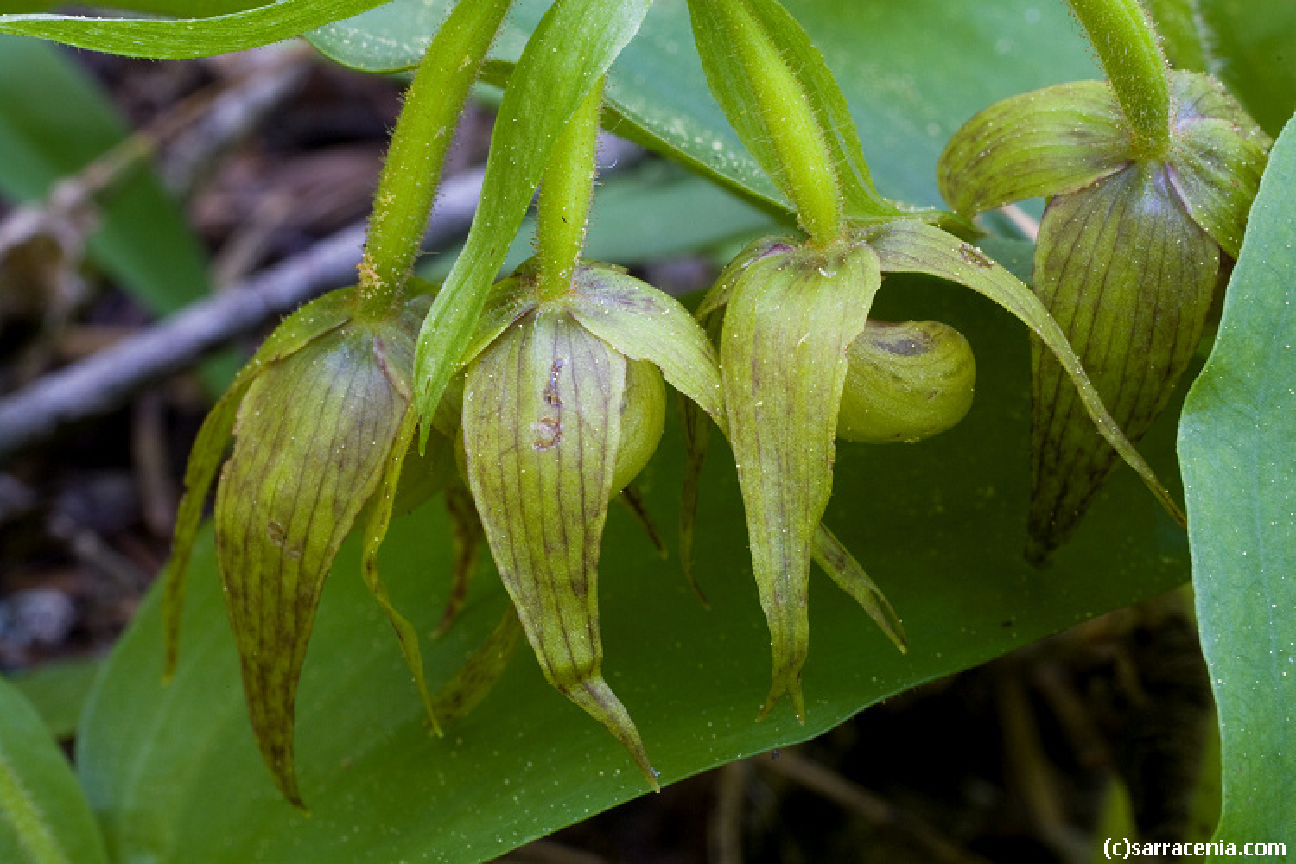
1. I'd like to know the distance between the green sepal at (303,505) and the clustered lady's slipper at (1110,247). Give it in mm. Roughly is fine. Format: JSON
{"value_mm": 42}
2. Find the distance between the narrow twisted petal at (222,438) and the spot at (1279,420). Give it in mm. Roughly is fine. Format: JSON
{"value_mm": 54}
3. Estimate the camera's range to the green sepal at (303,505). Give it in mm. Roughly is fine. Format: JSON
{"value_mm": 90}
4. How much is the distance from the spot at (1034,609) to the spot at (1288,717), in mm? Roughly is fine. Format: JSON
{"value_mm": 18}
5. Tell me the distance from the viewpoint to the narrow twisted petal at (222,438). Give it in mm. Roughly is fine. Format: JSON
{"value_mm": 98}
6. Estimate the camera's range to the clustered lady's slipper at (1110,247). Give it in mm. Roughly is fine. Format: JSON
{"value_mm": 91}
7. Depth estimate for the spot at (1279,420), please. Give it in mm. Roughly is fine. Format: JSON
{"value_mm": 84}
